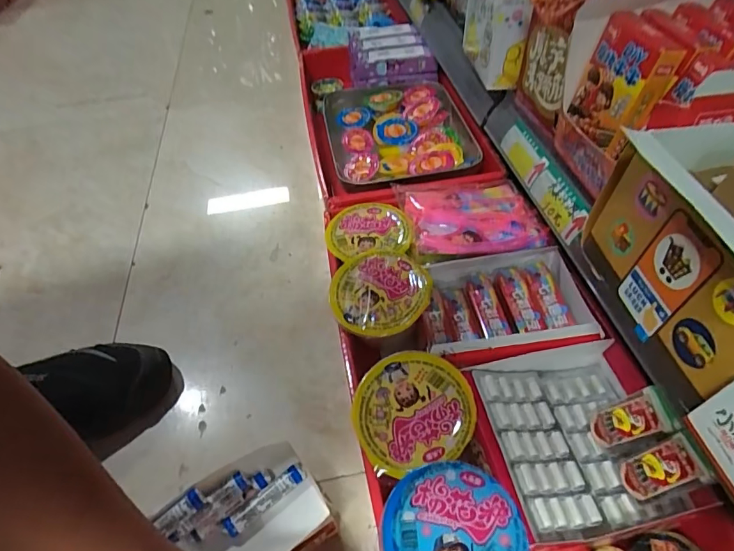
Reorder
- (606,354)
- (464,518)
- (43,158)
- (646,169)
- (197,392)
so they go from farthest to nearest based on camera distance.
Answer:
(43,158) → (197,392) → (606,354) → (464,518) → (646,169)

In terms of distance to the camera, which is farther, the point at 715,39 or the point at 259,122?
the point at 259,122

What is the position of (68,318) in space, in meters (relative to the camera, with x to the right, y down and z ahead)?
(-0.380, 0.054, 0.584)

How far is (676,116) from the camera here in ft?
0.950

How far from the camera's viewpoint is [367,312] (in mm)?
419

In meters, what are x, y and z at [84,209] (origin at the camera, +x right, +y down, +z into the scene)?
(-0.470, -0.110, 0.764)

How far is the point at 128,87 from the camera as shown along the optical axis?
107.8cm

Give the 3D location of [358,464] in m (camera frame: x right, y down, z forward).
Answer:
(-0.008, 0.183, 0.446)

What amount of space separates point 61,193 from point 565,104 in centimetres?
81.7

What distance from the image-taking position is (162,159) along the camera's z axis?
850 millimetres

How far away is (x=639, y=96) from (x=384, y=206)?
26.2cm

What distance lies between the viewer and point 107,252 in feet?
2.247

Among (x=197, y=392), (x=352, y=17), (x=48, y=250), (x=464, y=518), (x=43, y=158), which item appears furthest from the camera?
(x=352, y=17)

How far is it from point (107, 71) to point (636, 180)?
120.7 cm

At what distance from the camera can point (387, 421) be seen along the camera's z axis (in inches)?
14.02

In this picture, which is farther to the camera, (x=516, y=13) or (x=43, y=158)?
(x=43, y=158)

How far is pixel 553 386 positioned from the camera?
15.50 inches

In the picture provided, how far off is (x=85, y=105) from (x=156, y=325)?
28.01 inches

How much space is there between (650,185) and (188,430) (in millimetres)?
466

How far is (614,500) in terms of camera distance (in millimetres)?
332

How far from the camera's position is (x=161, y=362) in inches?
20.06

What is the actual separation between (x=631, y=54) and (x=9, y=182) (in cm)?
98.6

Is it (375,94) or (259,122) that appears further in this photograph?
(259,122)
